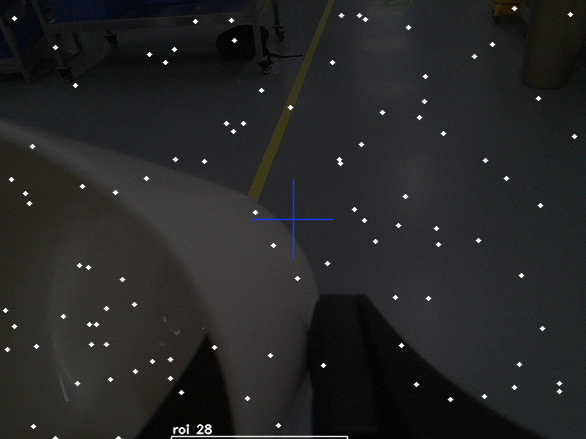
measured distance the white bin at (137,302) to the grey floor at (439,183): 1.7 metres.
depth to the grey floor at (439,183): 1.8 metres.
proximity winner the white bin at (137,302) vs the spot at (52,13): The white bin at (137,302).
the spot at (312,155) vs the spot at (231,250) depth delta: 1.9 metres.
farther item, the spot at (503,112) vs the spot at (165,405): The spot at (503,112).
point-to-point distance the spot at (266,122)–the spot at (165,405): 2.3 metres.
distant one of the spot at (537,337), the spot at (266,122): The spot at (266,122).
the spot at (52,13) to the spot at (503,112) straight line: 2.9 metres.
